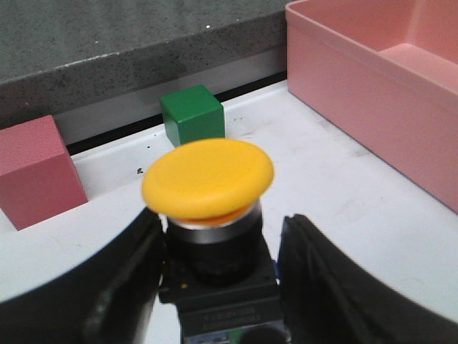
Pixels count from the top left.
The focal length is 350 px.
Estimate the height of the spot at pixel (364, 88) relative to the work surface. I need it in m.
0.063 meters
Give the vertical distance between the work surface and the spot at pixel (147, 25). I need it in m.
0.093 meters
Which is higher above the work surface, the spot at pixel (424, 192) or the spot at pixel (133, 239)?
the spot at pixel (133, 239)
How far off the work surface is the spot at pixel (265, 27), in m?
0.079 meters
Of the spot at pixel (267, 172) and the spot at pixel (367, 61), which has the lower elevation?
the spot at pixel (367, 61)
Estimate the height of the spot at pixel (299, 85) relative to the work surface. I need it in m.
0.023 meters
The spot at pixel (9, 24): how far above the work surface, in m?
0.094 meters
